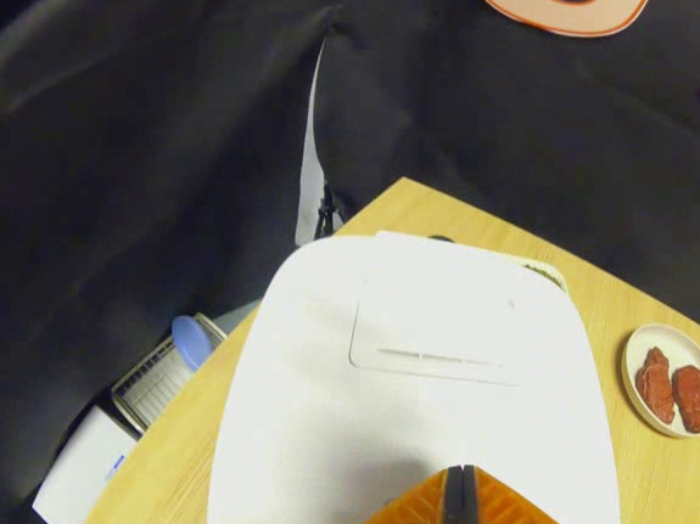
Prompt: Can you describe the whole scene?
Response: A large white object with a rounded outline fills the middle of the view, over a light wooden table. A pale dish holding reddish-brown pieces sits to the right, and a rack with a blue item is at the lower left. Dark sheeting covers the background, and something orange and ridged shows at the bottom edge.

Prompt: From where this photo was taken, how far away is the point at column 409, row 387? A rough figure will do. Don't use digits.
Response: Two hundred seven millimetres

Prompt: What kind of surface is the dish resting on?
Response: A light wooden tabletop

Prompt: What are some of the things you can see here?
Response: White rounded object, dish with brown pieces, rack, blue item

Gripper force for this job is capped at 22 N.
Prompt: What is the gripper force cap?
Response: 22 N

